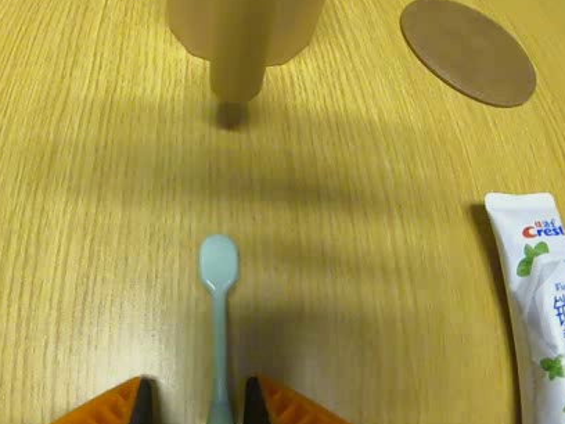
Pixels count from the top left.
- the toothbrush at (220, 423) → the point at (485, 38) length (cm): 26.1
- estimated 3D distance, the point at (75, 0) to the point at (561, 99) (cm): 28.3
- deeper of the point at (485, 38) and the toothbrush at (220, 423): point at (485, 38)
